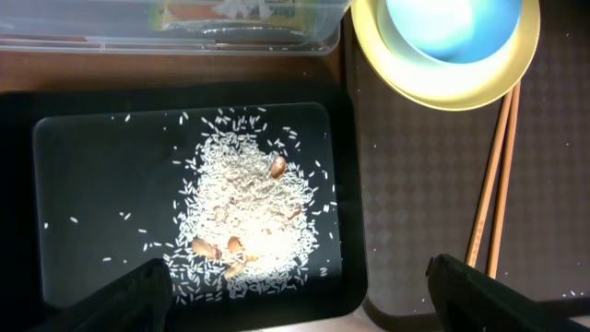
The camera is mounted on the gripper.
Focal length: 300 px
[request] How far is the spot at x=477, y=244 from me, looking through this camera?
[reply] The depth is 284 millimeters.
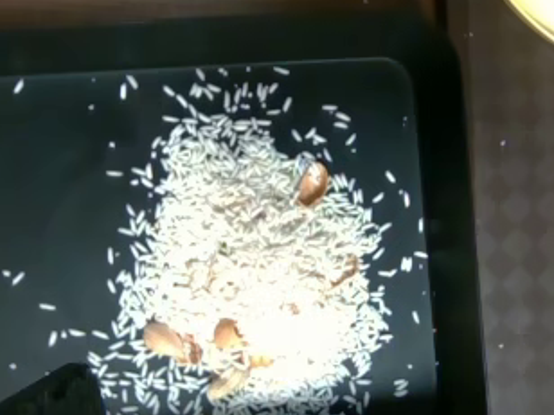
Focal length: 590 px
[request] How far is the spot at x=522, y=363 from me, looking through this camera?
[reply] The depth is 265 millimeters.
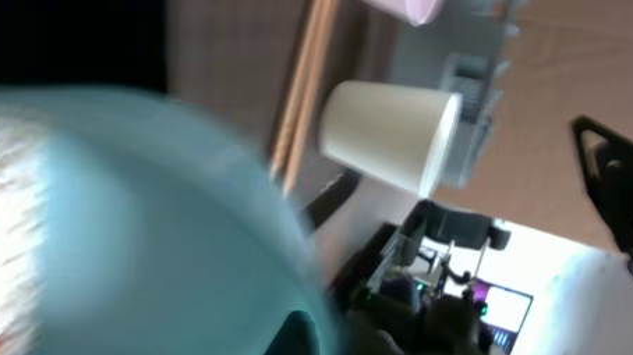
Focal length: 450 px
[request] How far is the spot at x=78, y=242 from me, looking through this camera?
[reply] The depth is 127 millimeters.
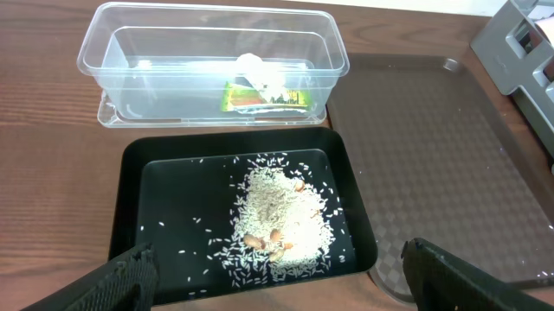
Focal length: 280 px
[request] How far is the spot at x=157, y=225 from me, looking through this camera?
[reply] The depth is 321 millimeters.
